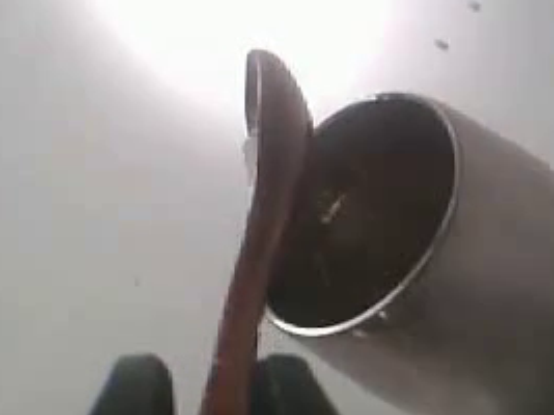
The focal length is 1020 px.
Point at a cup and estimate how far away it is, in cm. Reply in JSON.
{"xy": [434, 252], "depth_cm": 21.9}
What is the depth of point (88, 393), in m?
0.440
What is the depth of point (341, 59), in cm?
41.2
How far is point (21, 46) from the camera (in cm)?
71.9
